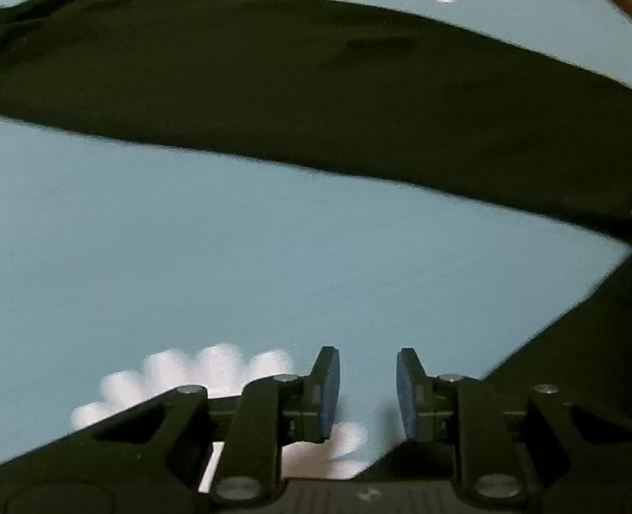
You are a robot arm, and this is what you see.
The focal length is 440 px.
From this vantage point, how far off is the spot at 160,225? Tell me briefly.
The spot at 160,225 sits 0.237 metres from the camera.
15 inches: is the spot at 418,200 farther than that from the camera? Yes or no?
No.
